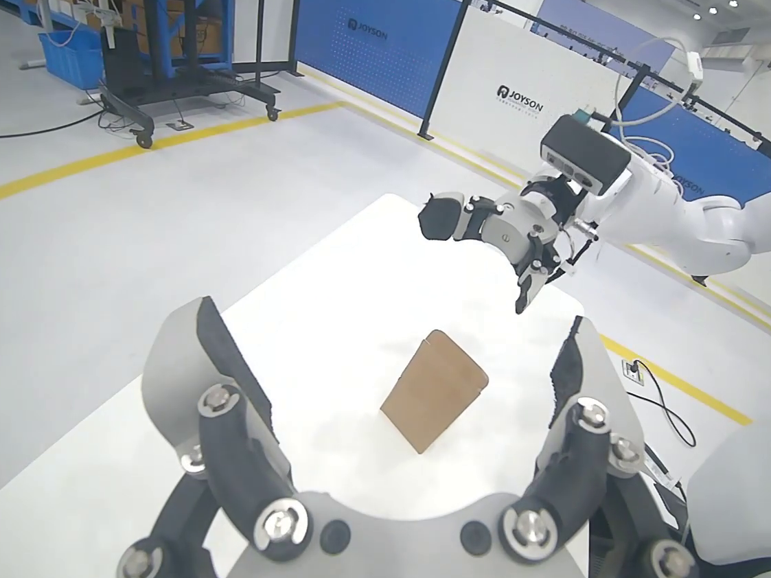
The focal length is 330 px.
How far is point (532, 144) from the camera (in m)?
2.815
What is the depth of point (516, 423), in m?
0.516
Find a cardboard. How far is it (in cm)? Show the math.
Location: (443, 382)
Opposite edges: (405, 367), (457, 417)
Span in the image = √((457 - 405)² + (417 - 367)²) = 72 px
Actual span ≈ 7.9 cm
Distance = focal length × actual span / span in the image = 330 × 7.9 / 72 = 36.2 cm
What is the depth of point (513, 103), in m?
2.679
